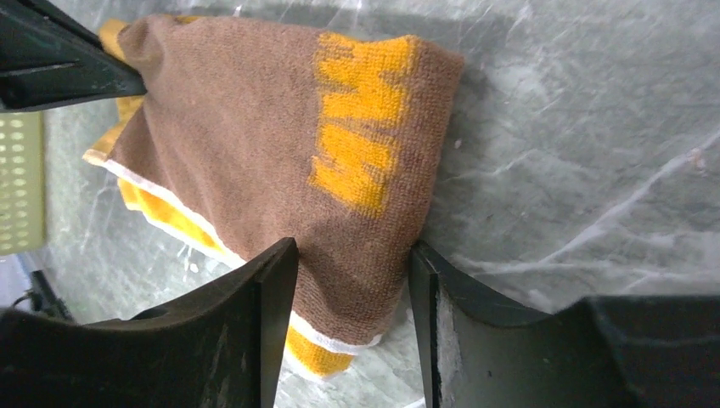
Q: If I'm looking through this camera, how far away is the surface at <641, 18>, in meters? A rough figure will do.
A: 0.10
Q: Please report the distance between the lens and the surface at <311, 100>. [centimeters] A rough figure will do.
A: 14
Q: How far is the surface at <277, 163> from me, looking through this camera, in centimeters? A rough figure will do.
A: 16
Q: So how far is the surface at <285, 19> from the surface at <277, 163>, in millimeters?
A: 75
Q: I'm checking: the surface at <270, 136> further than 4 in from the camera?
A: yes
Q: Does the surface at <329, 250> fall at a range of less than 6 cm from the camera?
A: no
